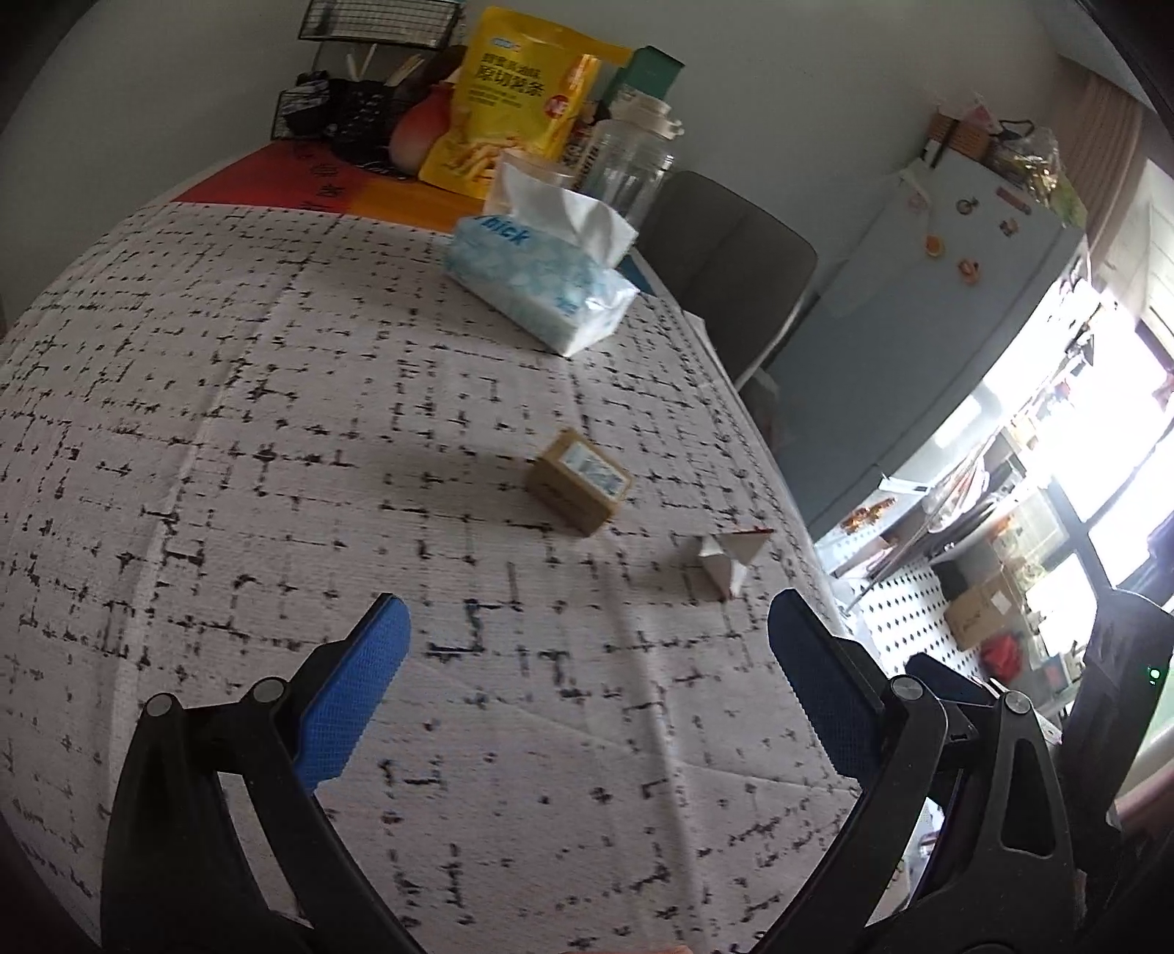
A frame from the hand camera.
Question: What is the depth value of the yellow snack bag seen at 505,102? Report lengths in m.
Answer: about 0.440 m

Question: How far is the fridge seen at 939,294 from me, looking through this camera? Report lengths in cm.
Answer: about 78.7 cm

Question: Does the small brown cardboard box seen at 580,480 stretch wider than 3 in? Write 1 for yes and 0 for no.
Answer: 0

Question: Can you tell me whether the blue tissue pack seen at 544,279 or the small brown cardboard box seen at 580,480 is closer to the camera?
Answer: the small brown cardboard box

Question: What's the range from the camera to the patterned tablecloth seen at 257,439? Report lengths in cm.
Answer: about 18.1 cm

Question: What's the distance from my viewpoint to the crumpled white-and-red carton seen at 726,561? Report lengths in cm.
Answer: about 24.8 cm

